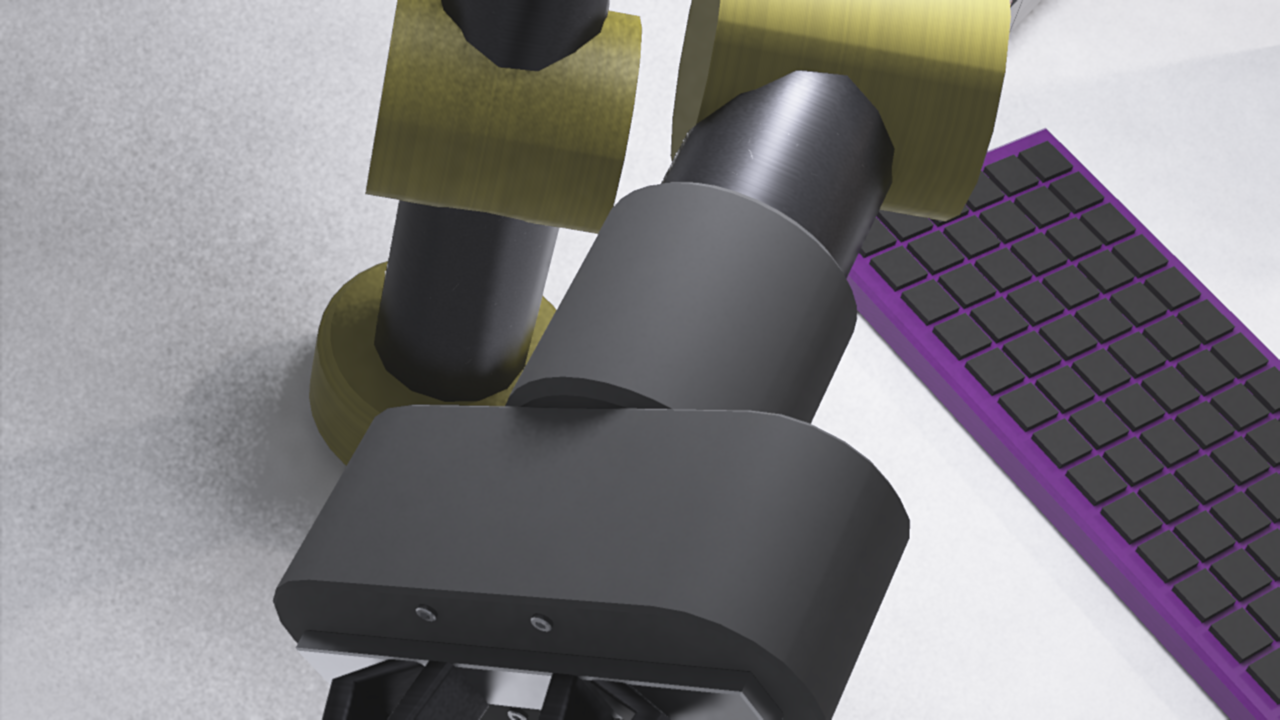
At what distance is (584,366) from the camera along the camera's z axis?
23.25 inches

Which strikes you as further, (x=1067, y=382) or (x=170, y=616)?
(x=1067, y=382)

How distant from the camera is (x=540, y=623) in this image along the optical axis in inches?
22.07

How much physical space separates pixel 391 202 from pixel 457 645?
1.318ft

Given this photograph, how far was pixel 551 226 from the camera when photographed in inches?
32.14

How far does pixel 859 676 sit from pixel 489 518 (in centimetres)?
31.2

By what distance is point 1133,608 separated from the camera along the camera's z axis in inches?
35.55

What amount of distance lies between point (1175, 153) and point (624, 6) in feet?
0.78

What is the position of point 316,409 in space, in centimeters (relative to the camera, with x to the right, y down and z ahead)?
(-11.1, 1.7, 88.0)

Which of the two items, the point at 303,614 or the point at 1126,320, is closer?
the point at 303,614

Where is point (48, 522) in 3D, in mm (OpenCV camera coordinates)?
(-193, 53, 840)

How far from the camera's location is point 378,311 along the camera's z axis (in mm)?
876

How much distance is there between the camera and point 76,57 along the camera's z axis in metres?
0.98

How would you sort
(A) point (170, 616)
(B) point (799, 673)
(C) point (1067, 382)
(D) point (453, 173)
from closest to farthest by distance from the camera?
(B) point (799, 673) → (D) point (453, 173) → (A) point (170, 616) → (C) point (1067, 382)

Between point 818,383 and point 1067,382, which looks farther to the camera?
point 1067,382

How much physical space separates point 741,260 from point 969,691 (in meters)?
0.31

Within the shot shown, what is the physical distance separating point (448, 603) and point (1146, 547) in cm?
39.8

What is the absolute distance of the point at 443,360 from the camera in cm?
84.7

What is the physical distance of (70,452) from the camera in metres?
0.86

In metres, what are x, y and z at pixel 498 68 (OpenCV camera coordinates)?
(-0.042, -0.086, 0.763)

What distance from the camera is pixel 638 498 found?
56.0cm

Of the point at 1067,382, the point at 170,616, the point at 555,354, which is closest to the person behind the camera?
the point at 555,354

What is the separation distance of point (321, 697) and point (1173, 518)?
0.31 m
